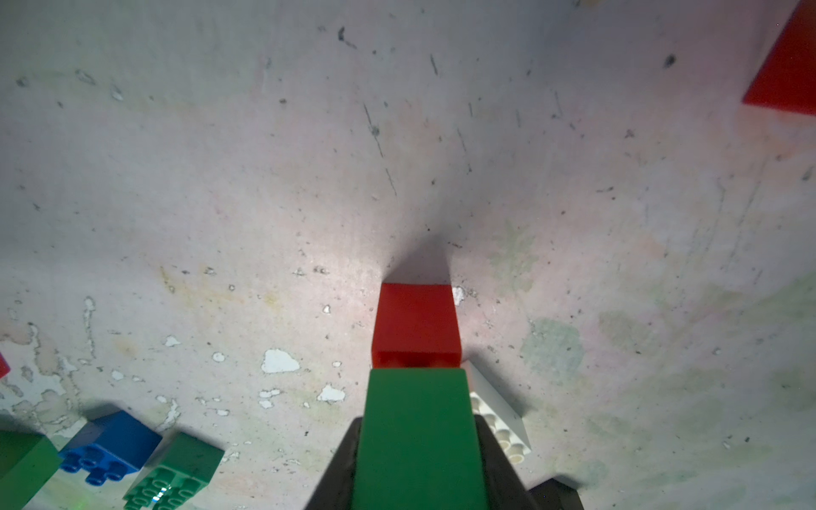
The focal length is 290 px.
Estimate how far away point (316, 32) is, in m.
0.09
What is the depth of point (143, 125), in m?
0.10
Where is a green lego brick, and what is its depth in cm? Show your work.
Pixel: (417, 450)
Edges: (360, 439), (477, 439)
Size in the image = 477 - 360 = 117 px
True size ~ 2.9 cm
Depth = focal length * true size / size in the image = 290 * 2.9 / 117 = 7.2 cm
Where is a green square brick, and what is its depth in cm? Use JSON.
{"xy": [179, 470], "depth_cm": 17.9}
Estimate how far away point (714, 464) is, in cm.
21.0
